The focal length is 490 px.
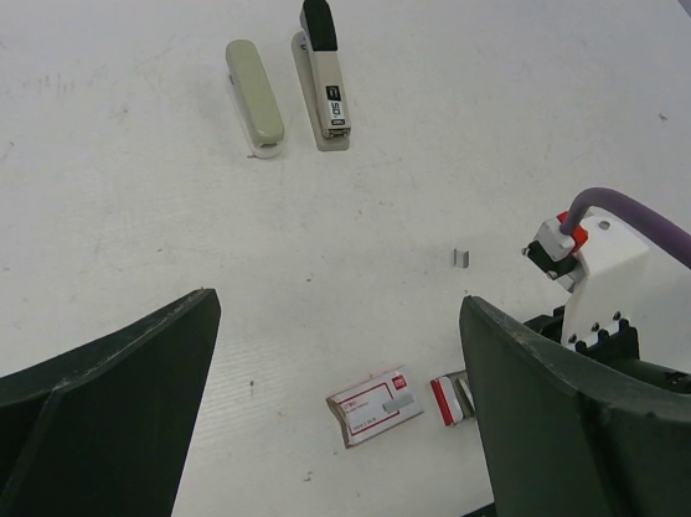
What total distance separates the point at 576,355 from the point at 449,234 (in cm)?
38.3

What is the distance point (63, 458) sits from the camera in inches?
2.91

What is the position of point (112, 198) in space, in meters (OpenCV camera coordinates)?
(-0.196, -0.050, 0.410)

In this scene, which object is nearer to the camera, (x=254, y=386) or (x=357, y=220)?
(x=254, y=386)

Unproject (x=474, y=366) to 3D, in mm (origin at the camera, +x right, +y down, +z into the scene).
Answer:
(35, 29, 130)

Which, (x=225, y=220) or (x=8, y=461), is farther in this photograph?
(x=225, y=220)

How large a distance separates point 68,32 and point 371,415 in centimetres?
45.2

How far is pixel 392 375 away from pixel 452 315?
84mm

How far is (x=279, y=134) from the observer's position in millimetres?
431

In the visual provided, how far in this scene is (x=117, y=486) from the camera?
0.091 metres

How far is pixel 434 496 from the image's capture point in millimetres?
374

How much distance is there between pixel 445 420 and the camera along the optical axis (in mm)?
394

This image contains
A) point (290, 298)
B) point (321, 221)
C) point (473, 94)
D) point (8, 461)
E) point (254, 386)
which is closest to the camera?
point (8, 461)

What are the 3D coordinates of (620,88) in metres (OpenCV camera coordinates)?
(0.356, -0.220, 0.615)

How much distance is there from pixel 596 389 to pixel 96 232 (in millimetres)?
403

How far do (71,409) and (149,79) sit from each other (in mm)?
457

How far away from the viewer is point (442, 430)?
0.395 meters

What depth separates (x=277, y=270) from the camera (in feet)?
1.369

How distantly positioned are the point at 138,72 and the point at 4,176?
0.501 feet

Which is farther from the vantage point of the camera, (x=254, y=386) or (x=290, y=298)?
(x=290, y=298)

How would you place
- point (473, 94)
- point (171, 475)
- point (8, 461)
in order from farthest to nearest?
point (473, 94)
point (171, 475)
point (8, 461)

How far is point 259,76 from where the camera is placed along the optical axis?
0.438 metres

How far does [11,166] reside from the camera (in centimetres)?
40.2
